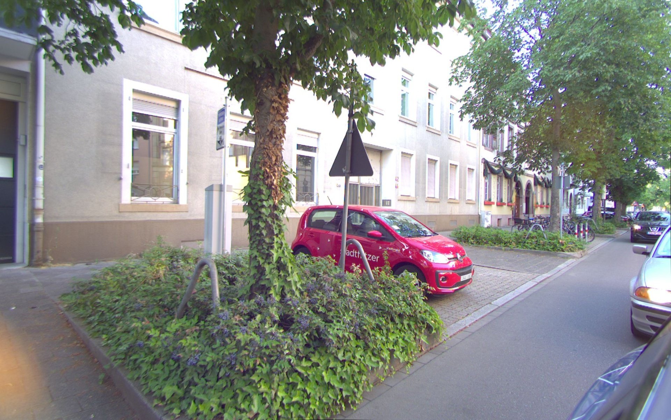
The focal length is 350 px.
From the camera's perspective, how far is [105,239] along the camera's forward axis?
23.9ft

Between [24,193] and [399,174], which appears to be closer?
[24,193]

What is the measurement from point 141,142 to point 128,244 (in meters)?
9.55

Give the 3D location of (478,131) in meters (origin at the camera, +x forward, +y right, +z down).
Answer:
(22.00, 9.34, -4.54)

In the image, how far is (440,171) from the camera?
59.9ft

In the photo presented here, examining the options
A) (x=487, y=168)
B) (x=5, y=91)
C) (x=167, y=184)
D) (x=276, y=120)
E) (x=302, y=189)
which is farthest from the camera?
(x=487, y=168)

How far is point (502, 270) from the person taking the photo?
8.35 meters

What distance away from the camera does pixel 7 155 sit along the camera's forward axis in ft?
22.0

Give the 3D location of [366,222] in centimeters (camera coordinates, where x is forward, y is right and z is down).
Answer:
(717, 73, 33)

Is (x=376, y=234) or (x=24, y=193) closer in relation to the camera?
(x=376, y=234)

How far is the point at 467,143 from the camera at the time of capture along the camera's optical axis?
20.7 m

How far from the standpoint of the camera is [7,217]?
6.72 meters

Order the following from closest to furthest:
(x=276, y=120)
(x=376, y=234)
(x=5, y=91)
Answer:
(x=276, y=120) < (x=376, y=234) < (x=5, y=91)

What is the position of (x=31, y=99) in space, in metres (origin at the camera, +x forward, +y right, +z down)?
(6.48, -5.59, -1.90)

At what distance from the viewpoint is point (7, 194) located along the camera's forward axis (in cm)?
672

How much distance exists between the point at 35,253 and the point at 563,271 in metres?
11.4

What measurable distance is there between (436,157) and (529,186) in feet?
60.4

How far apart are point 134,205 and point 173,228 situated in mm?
989

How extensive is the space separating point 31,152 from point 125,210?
190cm

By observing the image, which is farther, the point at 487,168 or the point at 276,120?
the point at 487,168

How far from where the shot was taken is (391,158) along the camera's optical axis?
15258 millimetres

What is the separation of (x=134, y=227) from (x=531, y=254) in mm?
11252

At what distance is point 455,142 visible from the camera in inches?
772
